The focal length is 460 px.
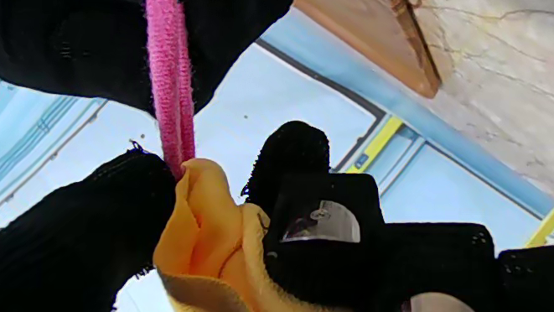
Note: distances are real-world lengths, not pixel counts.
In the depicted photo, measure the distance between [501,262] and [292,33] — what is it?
26.47 inches

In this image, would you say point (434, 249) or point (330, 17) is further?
point (330, 17)

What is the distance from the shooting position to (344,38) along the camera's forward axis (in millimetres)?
496

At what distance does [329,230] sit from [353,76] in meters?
0.567

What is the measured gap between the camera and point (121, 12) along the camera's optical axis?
14.1 centimetres

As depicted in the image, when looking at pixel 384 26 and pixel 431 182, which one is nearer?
pixel 384 26

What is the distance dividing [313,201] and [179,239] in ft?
0.091

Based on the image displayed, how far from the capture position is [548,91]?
25.2 centimetres

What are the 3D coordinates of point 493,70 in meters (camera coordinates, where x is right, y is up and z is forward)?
(0.144, 0.057, 0.292)

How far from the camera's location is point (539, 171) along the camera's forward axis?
390 mm

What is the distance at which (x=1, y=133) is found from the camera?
1.023 meters

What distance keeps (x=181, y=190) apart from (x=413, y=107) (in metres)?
0.494

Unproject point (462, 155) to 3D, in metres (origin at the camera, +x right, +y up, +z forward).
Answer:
(0.208, 0.001, 0.493)

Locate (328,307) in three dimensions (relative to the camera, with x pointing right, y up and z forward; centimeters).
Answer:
(0.8, -2.3, 6.7)

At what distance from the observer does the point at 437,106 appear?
1.599 feet

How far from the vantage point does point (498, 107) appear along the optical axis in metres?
0.339

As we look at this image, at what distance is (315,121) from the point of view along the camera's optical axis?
0.614 m

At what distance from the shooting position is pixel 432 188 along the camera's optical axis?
497 mm

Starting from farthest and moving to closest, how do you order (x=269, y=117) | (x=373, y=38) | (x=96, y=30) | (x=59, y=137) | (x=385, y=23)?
(x=59, y=137) → (x=269, y=117) → (x=373, y=38) → (x=385, y=23) → (x=96, y=30)

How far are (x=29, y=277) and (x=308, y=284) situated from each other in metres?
0.038

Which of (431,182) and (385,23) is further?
(431,182)

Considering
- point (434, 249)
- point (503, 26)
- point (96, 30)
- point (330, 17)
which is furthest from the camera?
point (330, 17)

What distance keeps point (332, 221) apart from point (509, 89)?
0.276m
